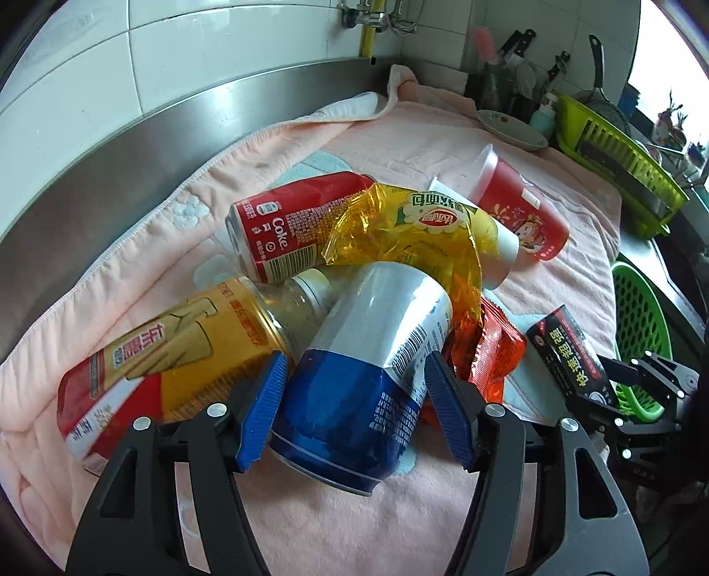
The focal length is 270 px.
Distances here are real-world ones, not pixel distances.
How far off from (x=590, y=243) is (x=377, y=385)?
39.3 centimetres

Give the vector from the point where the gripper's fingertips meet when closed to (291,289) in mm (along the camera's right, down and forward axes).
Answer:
(-33, -33, 7)

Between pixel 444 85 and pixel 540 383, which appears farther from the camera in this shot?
pixel 444 85

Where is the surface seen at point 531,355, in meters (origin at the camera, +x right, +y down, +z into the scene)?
(0.141, 0.055, 0.183)

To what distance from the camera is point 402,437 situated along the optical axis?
0.10 meters

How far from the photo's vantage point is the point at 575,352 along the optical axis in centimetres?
15.9

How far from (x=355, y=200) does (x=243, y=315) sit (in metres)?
0.10

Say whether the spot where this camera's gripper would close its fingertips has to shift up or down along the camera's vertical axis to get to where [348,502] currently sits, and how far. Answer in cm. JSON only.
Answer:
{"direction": "down", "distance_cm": 8.7}

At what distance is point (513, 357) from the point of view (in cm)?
16.0

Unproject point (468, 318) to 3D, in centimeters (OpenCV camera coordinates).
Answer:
(6.3, 1.8, 14.4)

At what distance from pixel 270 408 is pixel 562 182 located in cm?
57.1

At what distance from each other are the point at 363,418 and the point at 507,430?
0.05 m

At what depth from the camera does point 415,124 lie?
43.3 centimetres

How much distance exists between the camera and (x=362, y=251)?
0.15 metres

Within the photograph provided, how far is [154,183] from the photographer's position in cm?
21.4

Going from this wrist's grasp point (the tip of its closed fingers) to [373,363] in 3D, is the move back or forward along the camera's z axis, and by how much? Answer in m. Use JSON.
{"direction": "back", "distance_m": 0.030}

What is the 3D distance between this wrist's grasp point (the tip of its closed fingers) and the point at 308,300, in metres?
0.04

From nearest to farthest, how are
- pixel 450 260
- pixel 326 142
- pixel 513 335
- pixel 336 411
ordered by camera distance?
pixel 336 411 → pixel 450 260 → pixel 513 335 → pixel 326 142

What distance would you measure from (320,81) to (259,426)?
0.46 metres

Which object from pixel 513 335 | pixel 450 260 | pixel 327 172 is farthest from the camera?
pixel 327 172

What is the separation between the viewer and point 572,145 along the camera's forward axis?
1.311 feet

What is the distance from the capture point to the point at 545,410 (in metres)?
0.15

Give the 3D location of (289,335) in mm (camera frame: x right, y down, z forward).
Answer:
(-32, 23, 124)

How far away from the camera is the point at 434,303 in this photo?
0.400 feet

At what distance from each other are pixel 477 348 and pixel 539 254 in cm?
16.4

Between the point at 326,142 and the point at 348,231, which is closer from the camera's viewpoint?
the point at 348,231

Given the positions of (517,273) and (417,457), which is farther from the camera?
(517,273)
